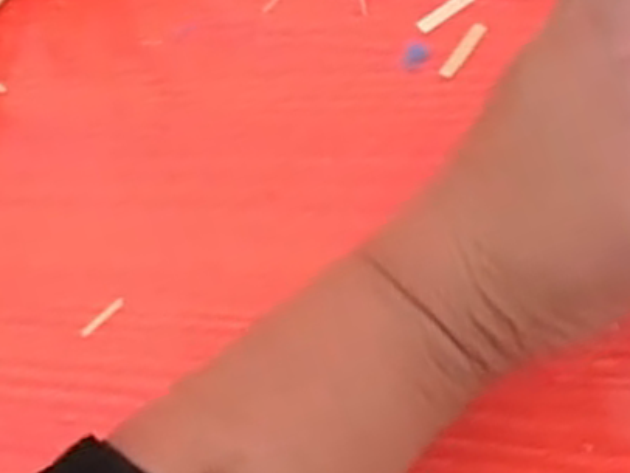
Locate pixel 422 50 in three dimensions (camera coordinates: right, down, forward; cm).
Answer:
(3.6, -6.2, 38.3)

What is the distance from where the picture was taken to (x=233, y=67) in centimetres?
39.2

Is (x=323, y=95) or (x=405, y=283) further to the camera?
(x=323, y=95)

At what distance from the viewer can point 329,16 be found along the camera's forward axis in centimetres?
39.8

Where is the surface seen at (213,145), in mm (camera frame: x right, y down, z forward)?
(-32, -30, 374)

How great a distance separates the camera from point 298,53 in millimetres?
391

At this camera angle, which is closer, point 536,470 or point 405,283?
point 405,283

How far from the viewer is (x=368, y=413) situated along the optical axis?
0.826 feet

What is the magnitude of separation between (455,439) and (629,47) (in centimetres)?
12.0

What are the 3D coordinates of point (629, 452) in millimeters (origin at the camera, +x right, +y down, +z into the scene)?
(83, 57, 305)

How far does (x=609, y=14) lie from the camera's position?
249 mm

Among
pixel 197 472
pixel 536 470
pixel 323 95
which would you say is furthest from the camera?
pixel 323 95

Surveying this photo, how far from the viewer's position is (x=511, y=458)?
0.308 meters

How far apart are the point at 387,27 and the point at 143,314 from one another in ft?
0.423

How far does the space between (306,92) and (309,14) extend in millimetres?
35

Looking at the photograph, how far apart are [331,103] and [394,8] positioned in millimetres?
46

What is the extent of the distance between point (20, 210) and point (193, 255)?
0.061 meters

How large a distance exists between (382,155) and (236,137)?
0.048m

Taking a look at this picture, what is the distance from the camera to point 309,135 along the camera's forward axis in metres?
0.371

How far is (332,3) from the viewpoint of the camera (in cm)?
40.0

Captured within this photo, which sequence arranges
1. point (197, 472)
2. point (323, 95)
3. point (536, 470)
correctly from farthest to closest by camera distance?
point (323, 95) → point (536, 470) → point (197, 472)

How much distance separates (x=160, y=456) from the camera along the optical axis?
0.250m
